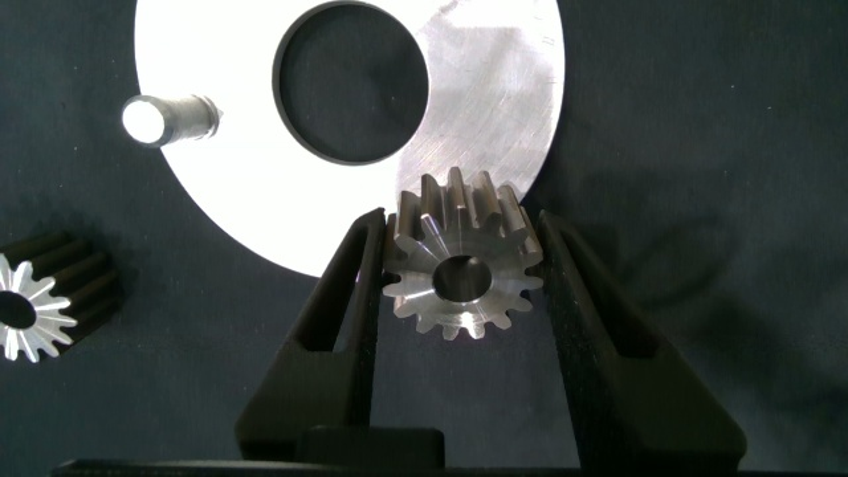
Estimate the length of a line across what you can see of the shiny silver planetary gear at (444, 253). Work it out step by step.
Physical size ≈ 3.9 cm
Edges: (387, 253), (541, 253)
Apparent size = 541 - 387 = 154 px
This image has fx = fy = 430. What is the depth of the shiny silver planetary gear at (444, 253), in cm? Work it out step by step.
Distance from the camera = focal length · physical size / apparent size = 430 · 3.9 / 154 = 10.9 cm
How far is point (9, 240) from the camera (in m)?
0.161
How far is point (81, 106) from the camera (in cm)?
14.4
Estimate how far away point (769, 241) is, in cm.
16.0
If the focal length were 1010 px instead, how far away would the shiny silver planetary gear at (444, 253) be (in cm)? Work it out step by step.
Distance from the camera = focal length · physical size / apparent size = 1010 · 3.9 / 154 = 25.6 cm
